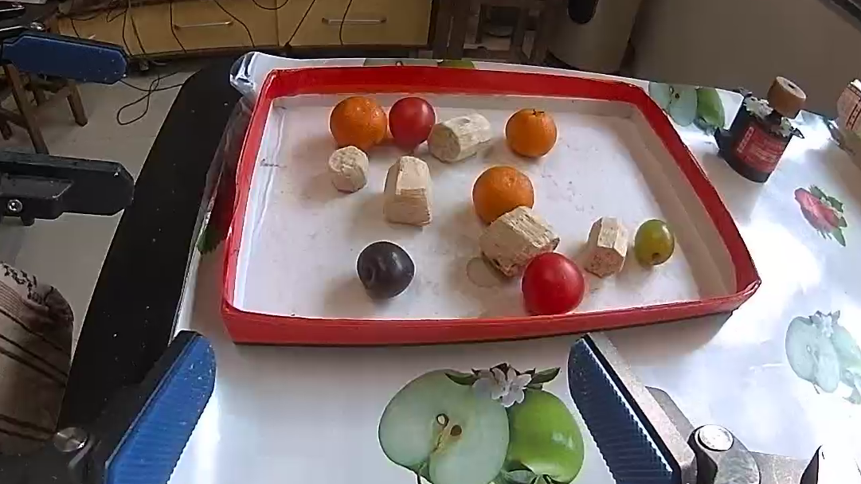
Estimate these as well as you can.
So that the arms' paths don't cross, which object should the left-hand arm in the image handle, the dark plum or the cork lid?
Options: the dark plum | the cork lid
-> the dark plum
Sweeping a vertical line from the image's left edge toward its right, would it reach the cork lid before the dark plum?
Options: yes | no
-> no
Would the green fruit seen at (652, 242) survive a crop that discards the left half of the image?
Options: yes | no
-> yes
If air were blown at the TV cabinet seen at (248, 18) from the outside inward toward the photo's middle, which way would the TV cabinet seen at (248, 18) be pushed, right or left?
Options: left | right
-> right
